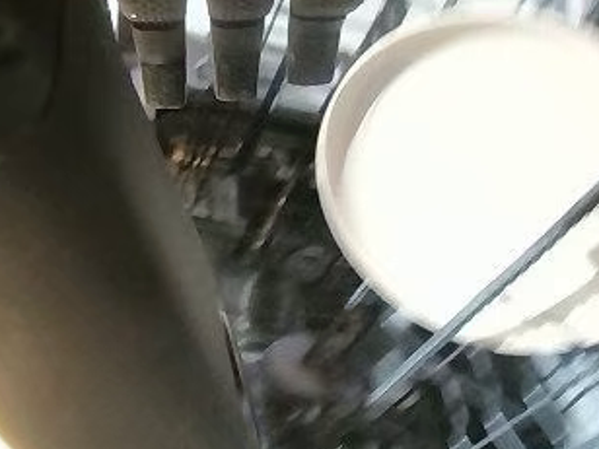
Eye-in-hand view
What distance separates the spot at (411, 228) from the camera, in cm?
The depth is 42.2 cm.
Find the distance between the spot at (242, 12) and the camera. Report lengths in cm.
It's roughly 14.3 cm from the lens.
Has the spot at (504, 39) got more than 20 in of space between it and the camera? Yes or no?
no
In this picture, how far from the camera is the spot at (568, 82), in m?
Maybe 0.362 m.
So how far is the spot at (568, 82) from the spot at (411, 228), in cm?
Roughly 12.5 cm.
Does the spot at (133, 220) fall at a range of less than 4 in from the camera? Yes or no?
yes
